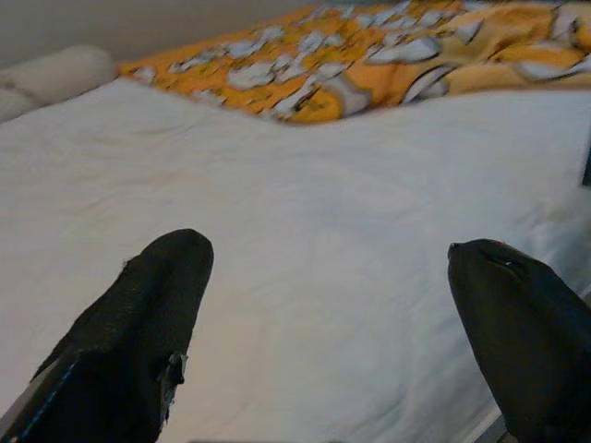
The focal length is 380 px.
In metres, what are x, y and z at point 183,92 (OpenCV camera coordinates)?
(-0.271, -0.297, 0.864)

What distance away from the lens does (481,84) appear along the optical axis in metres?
0.612

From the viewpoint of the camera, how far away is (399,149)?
0.524 meters

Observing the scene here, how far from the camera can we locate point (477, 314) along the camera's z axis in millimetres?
86

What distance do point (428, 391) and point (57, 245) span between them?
0.459 m

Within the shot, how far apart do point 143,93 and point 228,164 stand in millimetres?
496

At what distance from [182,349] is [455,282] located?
0.069 m

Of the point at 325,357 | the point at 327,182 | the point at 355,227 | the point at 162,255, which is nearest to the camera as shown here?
the point at 162,255

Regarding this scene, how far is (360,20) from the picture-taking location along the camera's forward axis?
1139 millimetres

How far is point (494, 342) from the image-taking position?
80 mm

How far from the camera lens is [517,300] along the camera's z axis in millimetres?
73

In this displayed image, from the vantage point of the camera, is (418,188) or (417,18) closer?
(418,188)

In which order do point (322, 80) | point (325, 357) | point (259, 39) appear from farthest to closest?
point (259, 39)
point (322, 80)
point (325, 357)

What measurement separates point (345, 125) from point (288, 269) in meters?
0.315

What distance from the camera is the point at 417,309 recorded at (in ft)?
1.102

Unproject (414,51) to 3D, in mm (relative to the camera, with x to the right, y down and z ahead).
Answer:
(183, -274, 603)

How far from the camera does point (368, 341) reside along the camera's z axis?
0.315m

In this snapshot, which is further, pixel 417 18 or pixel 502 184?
pixel 417 18

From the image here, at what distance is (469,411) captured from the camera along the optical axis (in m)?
0.317

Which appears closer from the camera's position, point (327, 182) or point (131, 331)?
point (131, 331)

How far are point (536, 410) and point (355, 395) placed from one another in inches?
9.53

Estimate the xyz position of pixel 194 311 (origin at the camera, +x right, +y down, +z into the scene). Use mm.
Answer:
(-26, 22, 92)

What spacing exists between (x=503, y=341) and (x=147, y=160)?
0.645 m
